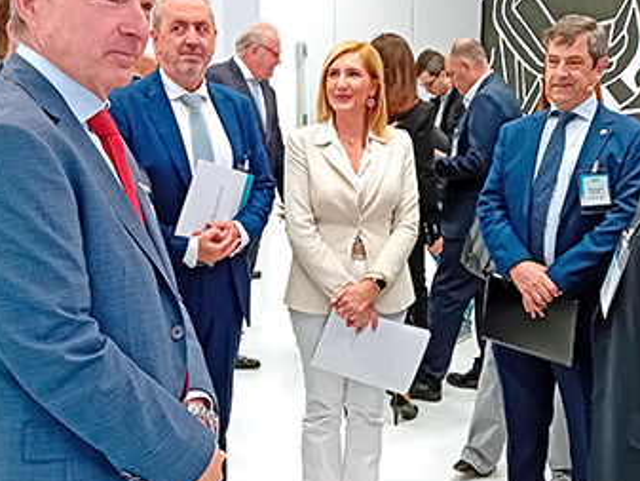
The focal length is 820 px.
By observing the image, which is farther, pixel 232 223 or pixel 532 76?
pixel 532 76

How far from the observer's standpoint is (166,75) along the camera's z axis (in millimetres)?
2579

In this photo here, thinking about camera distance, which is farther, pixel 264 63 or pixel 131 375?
pixel 264 63

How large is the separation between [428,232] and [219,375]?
7.93ft

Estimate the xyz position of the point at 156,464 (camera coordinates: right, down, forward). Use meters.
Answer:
(-0.24, 0.34, 1.26)

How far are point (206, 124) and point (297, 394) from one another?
2069 mm

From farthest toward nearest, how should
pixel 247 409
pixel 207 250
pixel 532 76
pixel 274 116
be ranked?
pixel 532 76 > pixel 274 116 > pixel 247 409 > pixel 207 250

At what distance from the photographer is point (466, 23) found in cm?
992

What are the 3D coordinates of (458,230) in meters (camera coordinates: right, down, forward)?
(0.74, -0.05, 4.33)

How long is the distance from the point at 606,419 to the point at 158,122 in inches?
62.6

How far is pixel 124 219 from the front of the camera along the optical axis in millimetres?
1292

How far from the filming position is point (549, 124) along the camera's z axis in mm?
2623

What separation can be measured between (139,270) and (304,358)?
1544 millimetres

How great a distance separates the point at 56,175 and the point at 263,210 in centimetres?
158

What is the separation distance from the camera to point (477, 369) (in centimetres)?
449

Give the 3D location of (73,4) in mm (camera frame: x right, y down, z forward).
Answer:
(-373, -357, 1264)

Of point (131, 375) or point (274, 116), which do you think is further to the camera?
point (274, 116)

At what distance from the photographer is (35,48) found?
51.1 inches

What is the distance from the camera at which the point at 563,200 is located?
253cm

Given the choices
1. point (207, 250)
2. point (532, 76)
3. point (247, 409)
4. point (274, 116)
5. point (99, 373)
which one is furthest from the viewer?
point (532, 76)

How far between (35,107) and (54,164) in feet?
0.34

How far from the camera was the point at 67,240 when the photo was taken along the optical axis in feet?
3.86

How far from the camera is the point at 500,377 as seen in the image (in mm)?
2774
